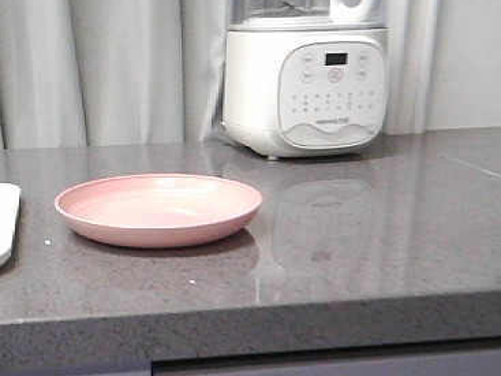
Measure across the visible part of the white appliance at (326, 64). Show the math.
Actual size ≈ 21.7 cm
Edge pixels: (225, 64), (385, 64)
Size in the image = 385 - 225 = 160 px
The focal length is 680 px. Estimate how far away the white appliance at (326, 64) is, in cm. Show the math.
Depth = focal length * actual size / size in the image = 680 * 21.7 / 160 = 92.2 cm
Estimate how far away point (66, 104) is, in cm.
103.3
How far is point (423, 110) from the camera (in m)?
1.098
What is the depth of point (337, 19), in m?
0.882
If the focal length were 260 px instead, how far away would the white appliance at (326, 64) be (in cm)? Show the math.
Depth = focal length * actual size / size in the image = 260 * 21.7 / 160 = 35.3 cm
